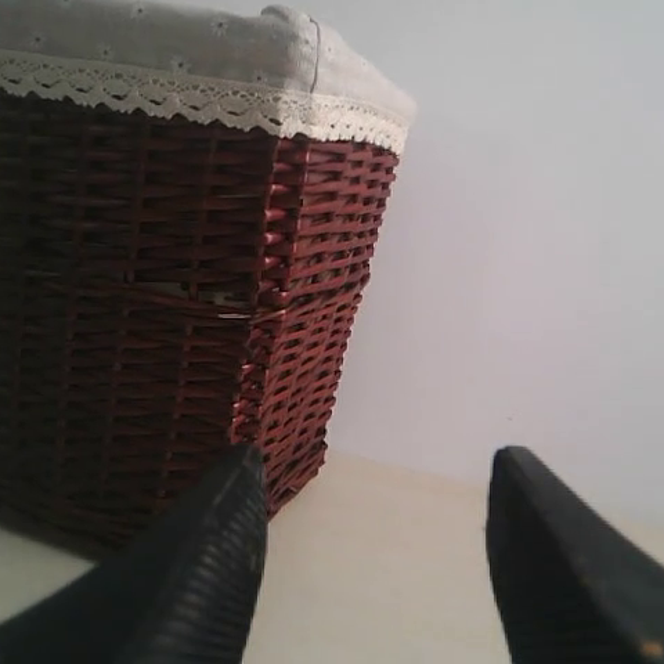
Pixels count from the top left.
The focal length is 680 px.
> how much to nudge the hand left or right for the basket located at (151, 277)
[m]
left: 0.13
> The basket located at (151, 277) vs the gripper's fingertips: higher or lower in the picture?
higher
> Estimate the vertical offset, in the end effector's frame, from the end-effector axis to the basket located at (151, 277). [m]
down: 0.06
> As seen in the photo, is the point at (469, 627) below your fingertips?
yes
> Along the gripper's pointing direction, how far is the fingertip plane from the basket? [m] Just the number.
0.29
